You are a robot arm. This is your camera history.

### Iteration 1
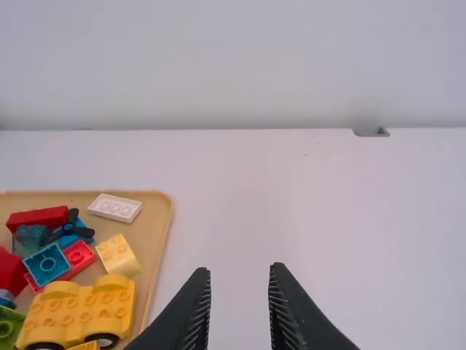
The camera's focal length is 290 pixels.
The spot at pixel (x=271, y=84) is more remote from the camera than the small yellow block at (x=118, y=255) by 21.9 centimetres.

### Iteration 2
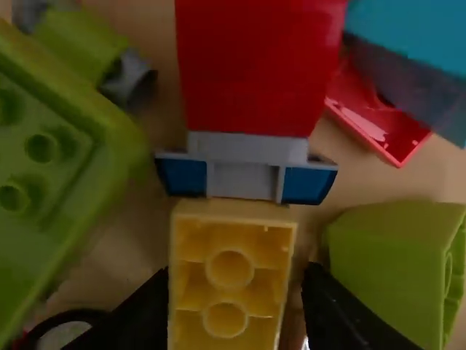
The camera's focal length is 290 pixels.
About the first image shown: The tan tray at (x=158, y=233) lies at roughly 36.1 centimetres from the camera.

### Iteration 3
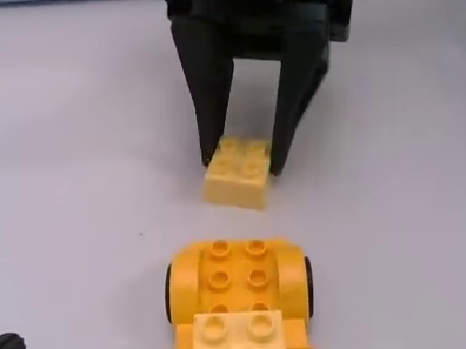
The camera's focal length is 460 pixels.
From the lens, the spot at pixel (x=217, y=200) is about 25.2 centimetres away.
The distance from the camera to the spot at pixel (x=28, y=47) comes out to 39.7 centimetres.
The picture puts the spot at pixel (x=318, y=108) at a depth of 31.2 centimetres.
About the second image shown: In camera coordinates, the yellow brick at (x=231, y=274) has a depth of 7.7 centimetres.
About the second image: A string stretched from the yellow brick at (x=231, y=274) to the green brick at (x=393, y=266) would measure 4.3 centimetres.
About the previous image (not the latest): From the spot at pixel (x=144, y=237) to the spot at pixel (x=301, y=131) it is 6.6 centimetres.
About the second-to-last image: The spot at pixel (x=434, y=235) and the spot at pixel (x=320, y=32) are 5.8 centimetres apart.
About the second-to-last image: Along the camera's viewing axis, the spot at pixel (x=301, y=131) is 7.4 centimetres out.
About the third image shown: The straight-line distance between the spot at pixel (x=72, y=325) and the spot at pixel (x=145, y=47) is 24.8 centimetres.
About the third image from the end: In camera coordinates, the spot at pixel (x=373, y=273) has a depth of 31.8 centimetres.
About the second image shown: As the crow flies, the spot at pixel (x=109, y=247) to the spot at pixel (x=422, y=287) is 9.9 centimetres.
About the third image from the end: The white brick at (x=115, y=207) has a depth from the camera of 38.5 centimetres.
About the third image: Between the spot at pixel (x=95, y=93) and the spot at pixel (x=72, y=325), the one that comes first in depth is the spot at pixel (x=72, y=325).
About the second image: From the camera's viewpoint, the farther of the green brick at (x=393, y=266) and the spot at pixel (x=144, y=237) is the spot at pixel (x=144, y=237).
